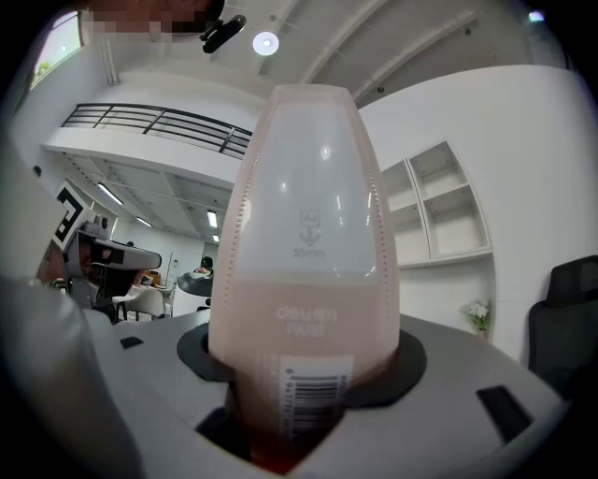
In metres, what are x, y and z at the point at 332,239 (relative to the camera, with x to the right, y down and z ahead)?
(0.017, 0.001, 0.072)

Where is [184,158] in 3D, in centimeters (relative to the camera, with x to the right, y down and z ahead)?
(-146.0, -99.5, 135.7)

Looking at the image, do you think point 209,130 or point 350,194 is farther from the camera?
point 209,130

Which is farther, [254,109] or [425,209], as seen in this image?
[254,109]

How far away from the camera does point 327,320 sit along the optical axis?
6.2 cm

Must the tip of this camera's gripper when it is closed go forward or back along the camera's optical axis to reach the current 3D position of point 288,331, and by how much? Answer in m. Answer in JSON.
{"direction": "back", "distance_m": 0.046}

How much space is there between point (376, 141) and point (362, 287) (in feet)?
5.225

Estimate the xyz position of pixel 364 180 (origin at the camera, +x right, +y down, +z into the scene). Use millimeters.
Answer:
(41, -36, 81)

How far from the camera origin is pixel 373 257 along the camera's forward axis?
2.77 inches

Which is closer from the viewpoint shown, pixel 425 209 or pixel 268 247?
pixel 268 247

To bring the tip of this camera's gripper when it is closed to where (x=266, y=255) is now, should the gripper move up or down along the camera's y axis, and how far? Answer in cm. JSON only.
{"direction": "up", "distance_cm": 4.4}

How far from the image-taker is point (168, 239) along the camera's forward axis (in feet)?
11.430

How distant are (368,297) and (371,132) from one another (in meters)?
1.742

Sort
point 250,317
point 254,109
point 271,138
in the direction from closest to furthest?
point 250,317
point 271,138
point 254,109

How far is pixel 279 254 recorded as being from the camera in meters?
0.070

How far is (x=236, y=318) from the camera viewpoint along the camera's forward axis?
0.202ft

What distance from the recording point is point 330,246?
71 millimetres

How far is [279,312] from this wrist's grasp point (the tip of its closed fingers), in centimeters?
4.7

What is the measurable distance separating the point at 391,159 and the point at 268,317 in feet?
4.482

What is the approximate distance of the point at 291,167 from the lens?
82 millimetres

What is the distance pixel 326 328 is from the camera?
0.061 meters

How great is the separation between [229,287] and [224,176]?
78.75 inches

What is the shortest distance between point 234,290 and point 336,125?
0.442 ft

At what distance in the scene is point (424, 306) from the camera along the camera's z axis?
609 mm

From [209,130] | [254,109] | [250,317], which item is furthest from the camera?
[254,109]

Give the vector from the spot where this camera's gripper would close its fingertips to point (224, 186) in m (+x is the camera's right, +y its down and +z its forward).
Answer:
(-1.035, -0.753, 1.660)

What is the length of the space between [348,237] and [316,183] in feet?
0.117
